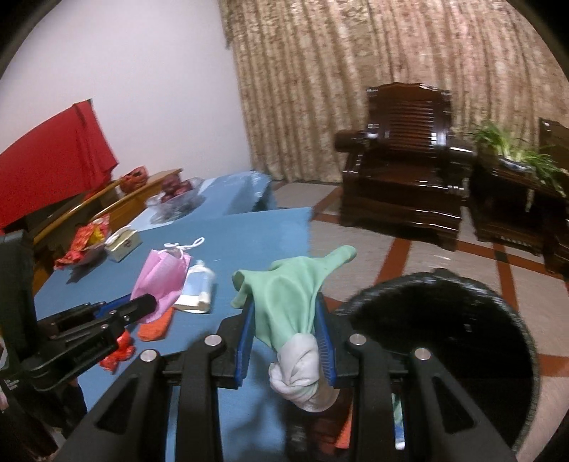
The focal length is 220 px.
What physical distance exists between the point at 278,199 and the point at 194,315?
1803 millimetres

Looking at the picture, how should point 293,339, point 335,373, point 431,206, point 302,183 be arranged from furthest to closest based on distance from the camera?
1. point 302,183
2. point 431,206
3. point 293,339
4. point 335,373

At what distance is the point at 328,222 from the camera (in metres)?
1.529

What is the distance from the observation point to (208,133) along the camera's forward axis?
2080mm

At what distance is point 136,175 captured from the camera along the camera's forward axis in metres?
1.297

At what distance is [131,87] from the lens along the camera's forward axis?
48.82 inches

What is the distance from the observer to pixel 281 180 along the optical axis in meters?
2.588

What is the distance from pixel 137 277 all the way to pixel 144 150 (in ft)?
5.232

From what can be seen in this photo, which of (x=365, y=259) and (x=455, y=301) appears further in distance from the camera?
(x=365, y=259)

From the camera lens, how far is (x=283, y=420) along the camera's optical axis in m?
0.159

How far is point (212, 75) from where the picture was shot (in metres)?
1.909

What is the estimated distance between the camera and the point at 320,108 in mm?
1915

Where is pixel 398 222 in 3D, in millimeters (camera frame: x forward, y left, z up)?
(1174, -670, 59)

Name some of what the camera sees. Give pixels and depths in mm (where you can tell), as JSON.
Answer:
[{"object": "mask", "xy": [163, 278], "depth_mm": 176}, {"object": "black trash bin", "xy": [444, 337], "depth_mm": 248}, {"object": "plant", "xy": [517, 157]}]

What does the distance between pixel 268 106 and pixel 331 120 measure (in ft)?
2.496

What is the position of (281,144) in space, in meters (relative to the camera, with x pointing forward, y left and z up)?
(2.350, 0.034, 0.987)

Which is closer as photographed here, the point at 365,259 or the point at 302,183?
the point at 365,259

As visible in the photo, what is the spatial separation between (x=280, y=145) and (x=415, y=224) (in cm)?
177.6
